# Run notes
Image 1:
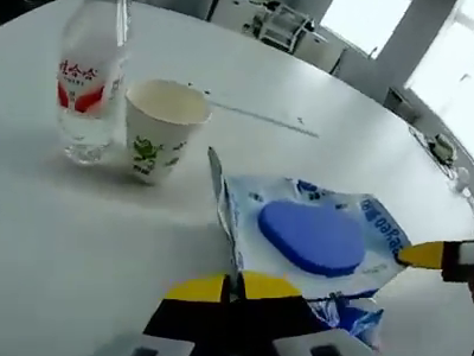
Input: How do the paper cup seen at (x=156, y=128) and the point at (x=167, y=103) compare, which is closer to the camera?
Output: The paper cup seen at (x=156, y=128) is in front.
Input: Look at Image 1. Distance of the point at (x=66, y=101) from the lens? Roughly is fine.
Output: The camera is 16 cm from the point at (x=66, y=101).
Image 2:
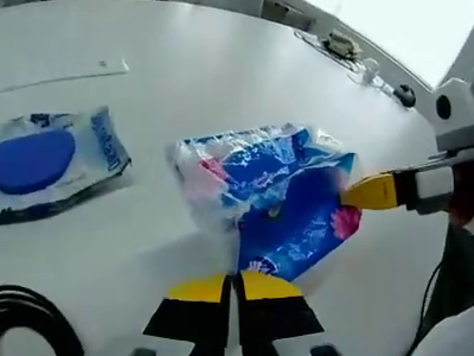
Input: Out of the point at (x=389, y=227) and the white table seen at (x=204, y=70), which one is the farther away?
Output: Looks like the white table seen at (x=204, y=70).
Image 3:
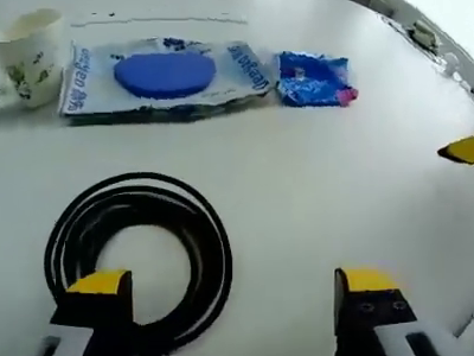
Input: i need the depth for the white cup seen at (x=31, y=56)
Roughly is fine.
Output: The depth is 13 cm.
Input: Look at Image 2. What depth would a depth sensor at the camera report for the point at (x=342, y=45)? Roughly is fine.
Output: About 119 cm.
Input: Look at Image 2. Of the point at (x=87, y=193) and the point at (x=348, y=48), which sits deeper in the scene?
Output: The point at (x=348, y=48) is further away.
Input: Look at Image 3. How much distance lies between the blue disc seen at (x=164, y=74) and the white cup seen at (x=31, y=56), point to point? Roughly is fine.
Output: I get 13 cm.
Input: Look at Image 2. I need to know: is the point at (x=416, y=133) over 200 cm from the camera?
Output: nope
